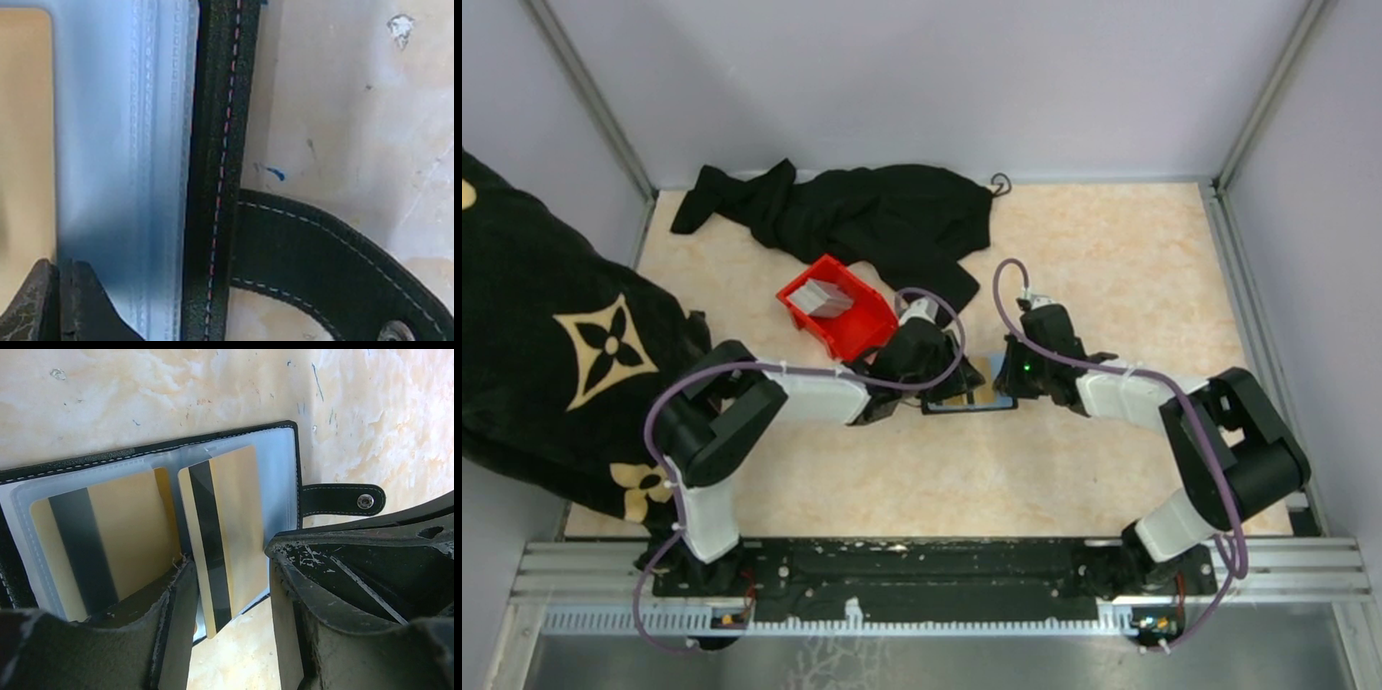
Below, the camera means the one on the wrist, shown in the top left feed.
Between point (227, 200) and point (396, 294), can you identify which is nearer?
point (396, 294)

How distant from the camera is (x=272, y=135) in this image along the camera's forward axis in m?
0.139

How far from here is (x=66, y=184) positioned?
14.2cm

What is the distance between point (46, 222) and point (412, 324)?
75mm

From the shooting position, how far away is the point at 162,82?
5.19 inches

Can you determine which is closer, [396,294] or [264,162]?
[396,294]

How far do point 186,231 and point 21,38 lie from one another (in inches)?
2.03

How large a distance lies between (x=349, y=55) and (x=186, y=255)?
5.0cm

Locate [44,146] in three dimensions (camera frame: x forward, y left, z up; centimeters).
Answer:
(13.9, 3.8, 0.5)

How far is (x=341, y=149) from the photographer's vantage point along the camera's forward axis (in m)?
0.137

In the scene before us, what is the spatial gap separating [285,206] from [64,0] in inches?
2.35

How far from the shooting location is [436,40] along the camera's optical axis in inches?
5.11

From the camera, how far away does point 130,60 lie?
0.432ft

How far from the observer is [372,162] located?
0.137 metres

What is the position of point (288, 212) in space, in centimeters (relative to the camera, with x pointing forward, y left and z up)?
(13.8, -1.1, -0.8)

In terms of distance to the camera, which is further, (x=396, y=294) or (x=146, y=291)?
(x=146, y=291)

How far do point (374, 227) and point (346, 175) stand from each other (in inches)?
0.45

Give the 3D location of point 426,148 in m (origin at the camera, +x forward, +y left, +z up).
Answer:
(0.134, -0.035, 0.004)

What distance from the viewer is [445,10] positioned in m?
0.128

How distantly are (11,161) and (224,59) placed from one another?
4.9cm

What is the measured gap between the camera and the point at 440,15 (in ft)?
0.422
